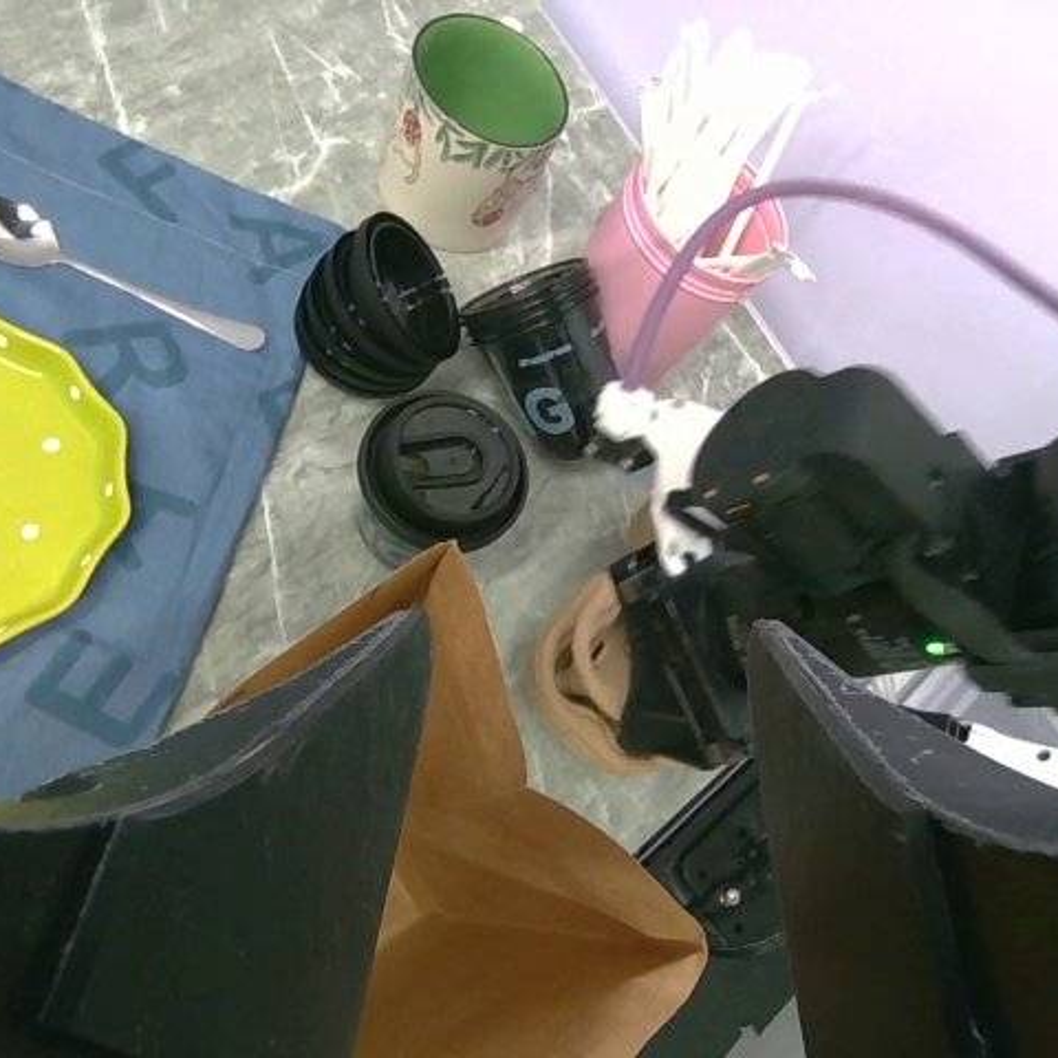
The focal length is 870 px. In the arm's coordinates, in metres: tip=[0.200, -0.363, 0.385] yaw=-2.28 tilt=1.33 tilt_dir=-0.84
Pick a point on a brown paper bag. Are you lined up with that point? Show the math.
Brown paper bag: pixel (532, 942)
Going straight down, the gripper lands at: (287, 819)
Gap right in the image ~ 0.059 m
Gap up in the image ~ -0.052 m
Image right, in the arm's axes = (cos(yaw), sin(yaw)) = (cos(-2.28), sin(-2.28)) = (-0.651, -0.759)
Image up, in the arm's axes = (-sin(yaw), cos(yaw)) = (0.759, -0.651)
Move = gap right * image right + gap up * image up = 0.059 * (-0.651, -0.759) + (-0.052) * (0.759, -0.651) = (-0.078, -0.011) m
Goal = tip + move = (0.200, -0.363) + (-0.078, -0.011) = (0.122, -0.374) m
Distance to move = sqrt((-0.078)**2 + (-0.011)**2) = 0.079 m
Lined up (within 0.02 m)? 0.079 >= 0.02, so no
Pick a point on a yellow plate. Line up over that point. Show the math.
Yellow plate: pixel (23, 446)
Going straight down, the gripper lands at: (287, 819)
Gap right in the image ~ -0.161 m
Gap up in the image ~ 0.173 m
Image right, in the arm's axes = (cos(yaw), sin(yaw)) = (cos(-2.28), sin(-2.28)) = (-0.651, -0.759)
Image up, in the arm's axes = (-sin(yaw), cos(yaw)) = (0.759, -0.651)
Move = gap right * image right + gap up * image up = -0.161 * (-0.651, -0.759) + 0.173 * (0.759, -0.651) = (0.236, 0.010) m
Goal = tip + move = (0.200, -0.363) + (0.236, 0.010) = (0.436, -0.353) m
Distance to move = sqrt(0.236**2 + 0.010**2) = 0.236 m
Already lined up (within 0.02 m)? 0.236 >= 0.02, so no
